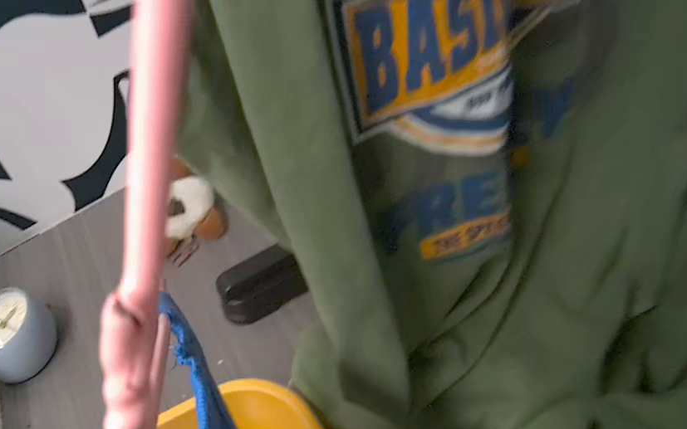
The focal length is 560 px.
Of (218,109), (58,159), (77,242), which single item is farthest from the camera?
(58,159)

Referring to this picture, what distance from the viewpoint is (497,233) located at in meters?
0.338

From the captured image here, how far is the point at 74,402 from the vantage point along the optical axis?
0.451 metres

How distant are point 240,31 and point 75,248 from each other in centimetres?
45.9

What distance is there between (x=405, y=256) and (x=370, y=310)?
5.3cm

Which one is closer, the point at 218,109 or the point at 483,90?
the point at 218,109

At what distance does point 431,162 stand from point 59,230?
475 mm

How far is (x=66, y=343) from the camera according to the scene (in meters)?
0.496

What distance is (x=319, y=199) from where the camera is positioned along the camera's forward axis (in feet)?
0.817

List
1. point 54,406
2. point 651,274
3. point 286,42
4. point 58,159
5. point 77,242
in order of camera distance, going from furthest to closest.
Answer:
1. point 58,159
2. point 77,242
3. point 54,406
4. point 651,274
5. point 286,42

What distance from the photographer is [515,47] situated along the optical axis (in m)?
0.346

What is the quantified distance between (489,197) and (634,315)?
12.5 cm

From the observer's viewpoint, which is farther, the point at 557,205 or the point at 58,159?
the point at 58,159

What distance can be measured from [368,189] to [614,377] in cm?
17.7

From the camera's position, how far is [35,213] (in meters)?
0.661

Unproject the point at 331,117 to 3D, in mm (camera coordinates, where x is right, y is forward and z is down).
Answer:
(-7, 236, -34)

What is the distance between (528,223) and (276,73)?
213 millimetres

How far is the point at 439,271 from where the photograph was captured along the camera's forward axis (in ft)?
1.110

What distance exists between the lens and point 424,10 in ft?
0.852

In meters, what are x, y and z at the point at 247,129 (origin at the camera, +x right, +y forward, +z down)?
(-0.043, 0.257, -0.035)

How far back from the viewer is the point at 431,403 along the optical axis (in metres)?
0.357

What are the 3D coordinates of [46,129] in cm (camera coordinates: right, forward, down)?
(-34.1, 61.3, -10.2)

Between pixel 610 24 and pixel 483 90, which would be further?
pixel 610 24
